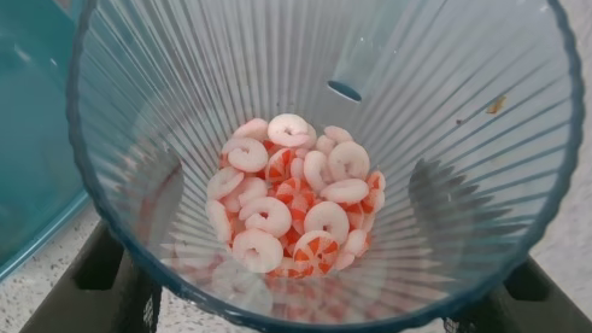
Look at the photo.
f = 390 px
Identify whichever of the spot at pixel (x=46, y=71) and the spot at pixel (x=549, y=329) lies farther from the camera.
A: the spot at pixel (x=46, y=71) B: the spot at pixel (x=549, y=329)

A

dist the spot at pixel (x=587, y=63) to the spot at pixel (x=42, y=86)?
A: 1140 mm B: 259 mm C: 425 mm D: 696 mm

C

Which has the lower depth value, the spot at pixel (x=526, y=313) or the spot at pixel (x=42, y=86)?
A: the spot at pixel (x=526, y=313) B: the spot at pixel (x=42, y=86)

A

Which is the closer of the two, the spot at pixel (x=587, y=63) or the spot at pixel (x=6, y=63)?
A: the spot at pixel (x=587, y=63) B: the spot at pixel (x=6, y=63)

B

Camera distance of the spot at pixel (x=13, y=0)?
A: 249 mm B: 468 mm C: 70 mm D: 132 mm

A

